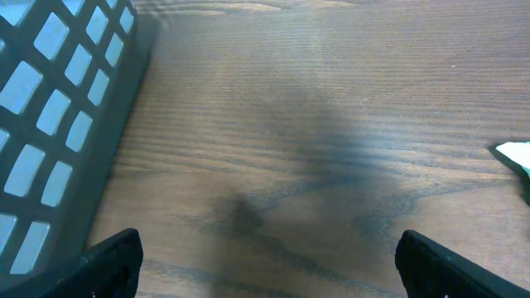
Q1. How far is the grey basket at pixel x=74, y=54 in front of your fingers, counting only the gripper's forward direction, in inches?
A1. About 4.0 inches

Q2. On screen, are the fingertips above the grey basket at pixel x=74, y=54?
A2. No

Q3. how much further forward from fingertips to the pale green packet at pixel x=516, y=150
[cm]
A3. About 8.7 centimeters

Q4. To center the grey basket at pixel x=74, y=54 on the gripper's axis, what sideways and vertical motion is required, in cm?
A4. 11.7 centimeters left, 5.3 centimeters up

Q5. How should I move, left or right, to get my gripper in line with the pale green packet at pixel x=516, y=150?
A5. Right

